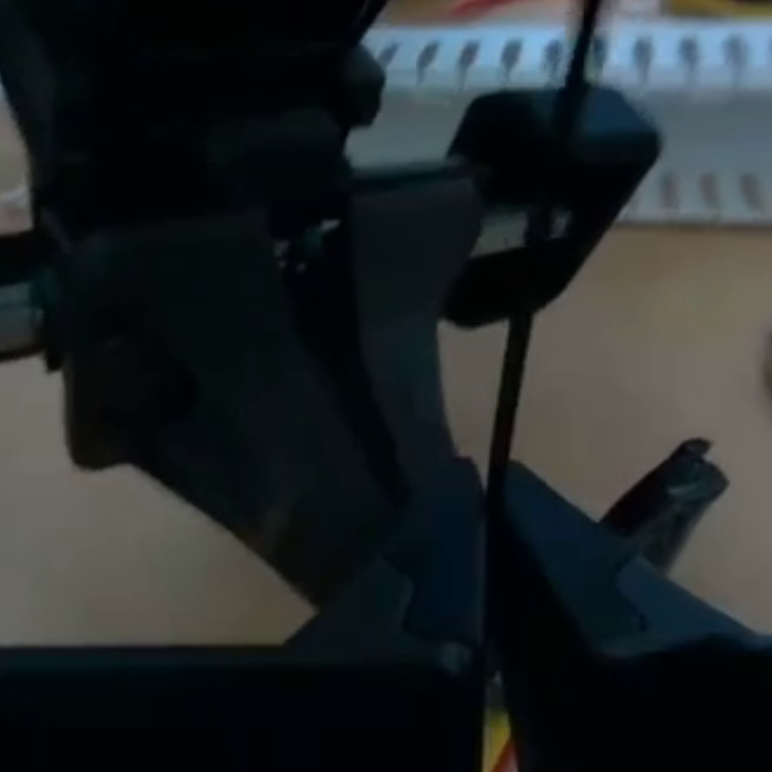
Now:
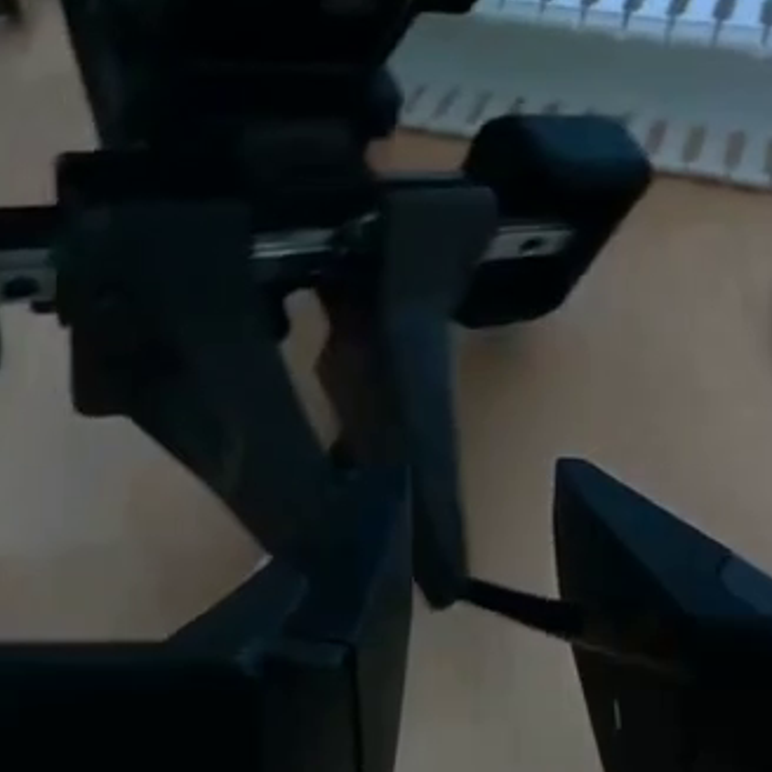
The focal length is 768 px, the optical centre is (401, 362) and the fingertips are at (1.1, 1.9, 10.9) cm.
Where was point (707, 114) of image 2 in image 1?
[686, 160]
